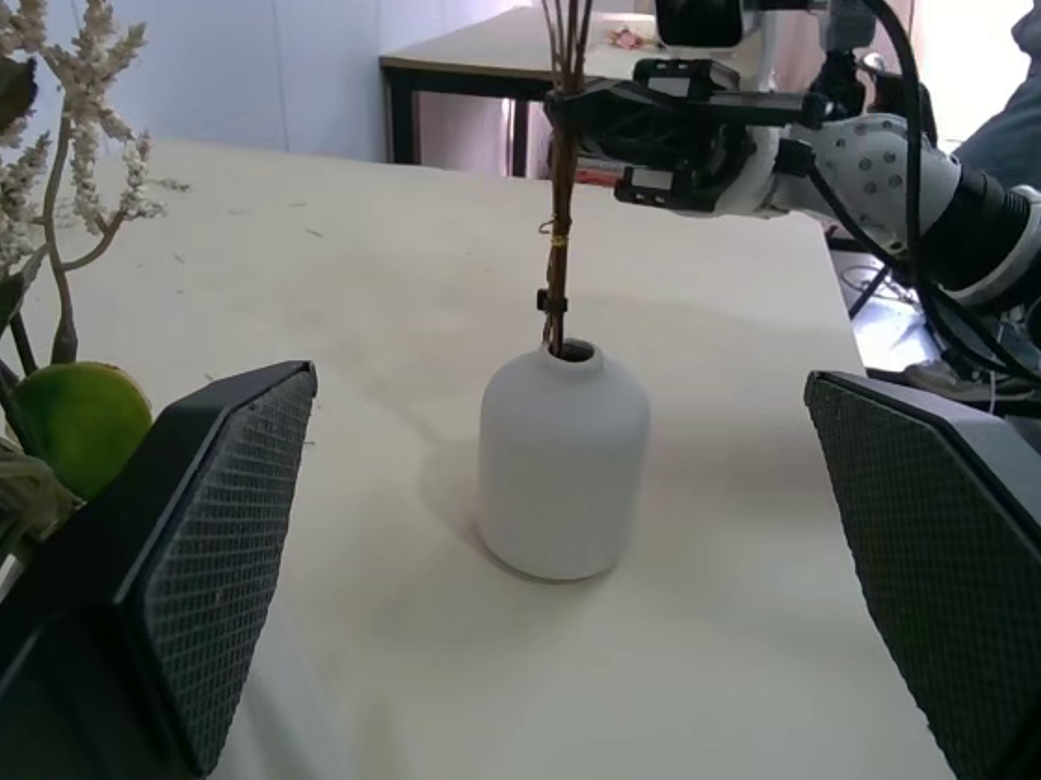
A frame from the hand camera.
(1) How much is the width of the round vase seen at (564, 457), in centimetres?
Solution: roughly 7 centimetres
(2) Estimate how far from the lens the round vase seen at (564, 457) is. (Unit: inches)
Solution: roughly 11 inches
